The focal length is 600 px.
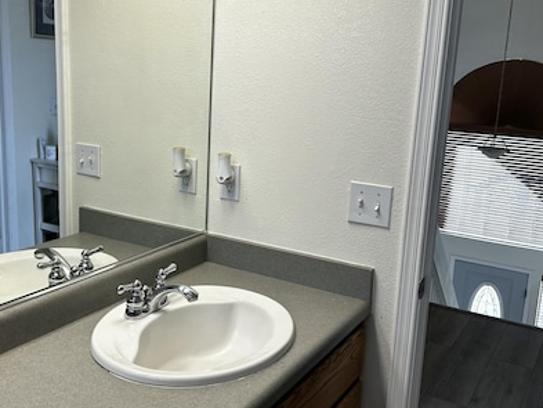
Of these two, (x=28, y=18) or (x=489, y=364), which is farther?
(x=489, y=364)

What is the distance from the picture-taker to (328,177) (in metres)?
1.74

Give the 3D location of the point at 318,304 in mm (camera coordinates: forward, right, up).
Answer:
(1679, 127, -278)

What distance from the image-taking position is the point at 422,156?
5.24ft

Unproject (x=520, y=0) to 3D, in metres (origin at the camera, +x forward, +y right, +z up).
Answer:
(5.87, 2.36, 1.95)

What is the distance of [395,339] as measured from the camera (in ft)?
5.72

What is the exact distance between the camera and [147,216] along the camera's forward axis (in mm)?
1853

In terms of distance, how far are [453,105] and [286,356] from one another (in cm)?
544

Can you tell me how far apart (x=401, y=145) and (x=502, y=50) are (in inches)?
198

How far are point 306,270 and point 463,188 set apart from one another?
5261 millimetres

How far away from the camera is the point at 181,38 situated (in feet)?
6.11

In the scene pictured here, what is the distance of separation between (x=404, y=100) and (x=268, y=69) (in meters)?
0.41

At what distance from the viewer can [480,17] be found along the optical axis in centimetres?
607

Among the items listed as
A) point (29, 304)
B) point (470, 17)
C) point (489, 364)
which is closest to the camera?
point (29, 304)

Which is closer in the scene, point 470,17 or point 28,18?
point 28,18

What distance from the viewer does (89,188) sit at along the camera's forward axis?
1656 mm

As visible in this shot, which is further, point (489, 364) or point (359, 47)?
point (489, 364)

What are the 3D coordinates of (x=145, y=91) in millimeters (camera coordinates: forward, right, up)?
(1861, -402, 357)

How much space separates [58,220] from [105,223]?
0.19 m

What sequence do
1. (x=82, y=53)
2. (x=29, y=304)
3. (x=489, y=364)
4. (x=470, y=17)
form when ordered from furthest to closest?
1. (x=470, y=17)
2. (x=489, y=364)
3. (x=82, y=53)
4. (x=29, y=304)

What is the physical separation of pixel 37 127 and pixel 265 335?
78 centimetres

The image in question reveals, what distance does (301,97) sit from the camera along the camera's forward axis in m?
1.72

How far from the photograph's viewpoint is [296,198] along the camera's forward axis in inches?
70.5
